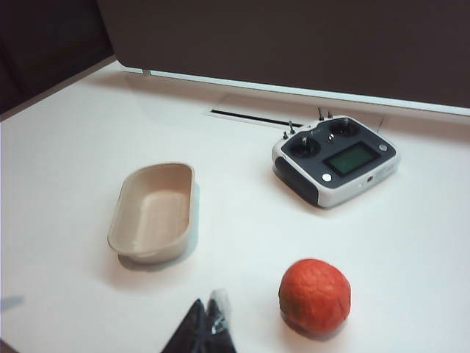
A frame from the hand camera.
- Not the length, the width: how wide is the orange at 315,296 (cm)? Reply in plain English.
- The orange at 315,296 is roughly 7.2 cm across.
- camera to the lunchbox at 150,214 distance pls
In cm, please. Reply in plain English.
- Looking through the camera, the lunchbox at 150,214 is about 54.1 cm away.
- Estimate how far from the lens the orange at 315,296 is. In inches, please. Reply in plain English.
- In this image, the depth of the orange at 315,296 is roughly 13.0 in.
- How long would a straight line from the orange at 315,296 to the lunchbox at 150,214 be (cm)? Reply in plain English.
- In the real scene, the orange at 315,296 and the lunchbox at 150,214 are separated by 30.9 cm, point to point.
